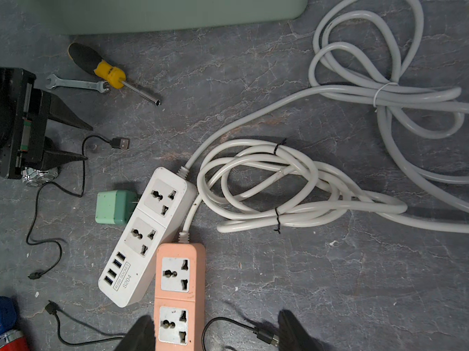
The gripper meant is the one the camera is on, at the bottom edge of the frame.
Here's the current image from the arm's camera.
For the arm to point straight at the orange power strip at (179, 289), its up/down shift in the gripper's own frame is 10.5 cm down.
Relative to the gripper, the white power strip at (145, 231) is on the left.
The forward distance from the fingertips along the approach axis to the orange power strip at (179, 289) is 12.5 cm.
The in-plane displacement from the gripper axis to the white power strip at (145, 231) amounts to 8.2 cm to the left and 6.4 cm down.
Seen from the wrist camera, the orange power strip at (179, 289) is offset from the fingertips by 3.9 cm to the left.
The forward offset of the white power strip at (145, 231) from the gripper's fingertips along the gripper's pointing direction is 16.9 cm.
